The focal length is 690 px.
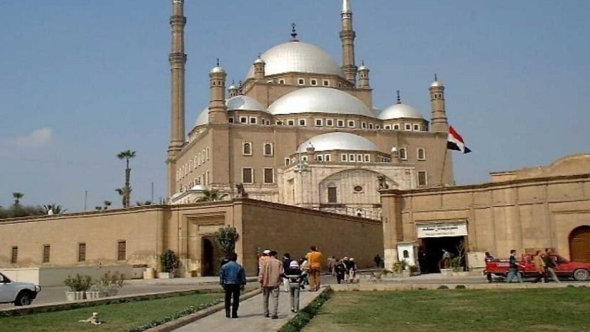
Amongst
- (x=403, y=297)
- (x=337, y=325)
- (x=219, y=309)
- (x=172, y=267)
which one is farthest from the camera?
(x=172, y=267)

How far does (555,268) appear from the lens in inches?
831

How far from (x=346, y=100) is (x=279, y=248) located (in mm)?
33647

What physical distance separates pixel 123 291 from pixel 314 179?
30.4 m

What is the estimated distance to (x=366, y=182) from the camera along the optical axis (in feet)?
171

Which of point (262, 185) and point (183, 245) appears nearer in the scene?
point (183, 245)

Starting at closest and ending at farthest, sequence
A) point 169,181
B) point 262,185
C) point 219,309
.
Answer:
point 219,309
point 262,185
point 169,181

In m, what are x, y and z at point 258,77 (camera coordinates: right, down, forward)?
(-3.55, -8.67, 68.09)

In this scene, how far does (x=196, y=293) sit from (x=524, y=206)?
13.0m

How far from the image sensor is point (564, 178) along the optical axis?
2518cm

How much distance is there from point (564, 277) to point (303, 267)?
8.06 m

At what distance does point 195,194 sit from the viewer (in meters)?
52.1

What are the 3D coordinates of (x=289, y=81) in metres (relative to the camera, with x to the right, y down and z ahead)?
(-0.55, -8.34, 68.62)

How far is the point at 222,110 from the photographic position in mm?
57229

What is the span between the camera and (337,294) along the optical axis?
1752 centimetres

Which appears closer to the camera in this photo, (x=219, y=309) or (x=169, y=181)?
(x=219, y=309)

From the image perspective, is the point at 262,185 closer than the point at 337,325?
No

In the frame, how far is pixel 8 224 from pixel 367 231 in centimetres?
2056

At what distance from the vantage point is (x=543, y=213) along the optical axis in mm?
25405

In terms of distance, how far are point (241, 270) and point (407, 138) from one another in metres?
53.2

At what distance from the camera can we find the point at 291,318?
11.3 metres

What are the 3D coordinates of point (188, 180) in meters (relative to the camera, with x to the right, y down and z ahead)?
(-9.77, 1.34, 63.68)

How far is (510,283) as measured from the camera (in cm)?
1851
